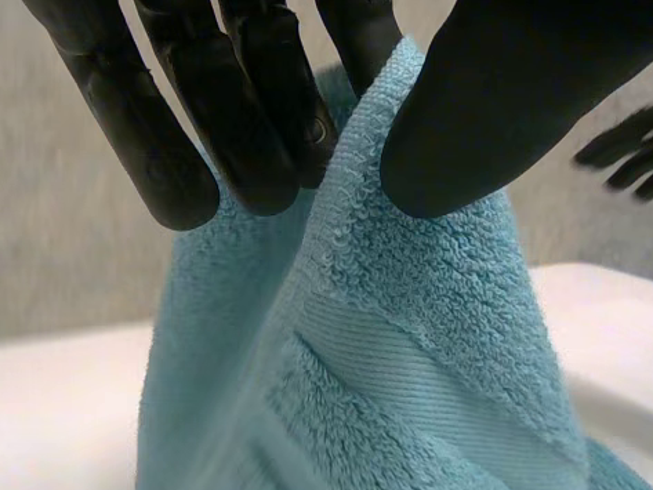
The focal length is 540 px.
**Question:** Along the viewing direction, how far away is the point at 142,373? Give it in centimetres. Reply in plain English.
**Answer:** 53.6 centimetres or so.

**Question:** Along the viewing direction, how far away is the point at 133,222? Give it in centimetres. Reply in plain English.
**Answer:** 61.0 centimetres or so.

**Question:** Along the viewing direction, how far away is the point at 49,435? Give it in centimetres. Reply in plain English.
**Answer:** 43.9 centimetres or so.

